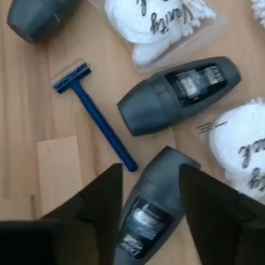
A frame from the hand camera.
the white packet at (261, 148) approach depth from the fingertips ... 80 millimeters.
gripper-frame up/down to the dark oval case at (152, 202) ... Down: 55 millimeters.
gripper lateral delta to the blue razor at (102, 123) ... Left: 37 millimeters.
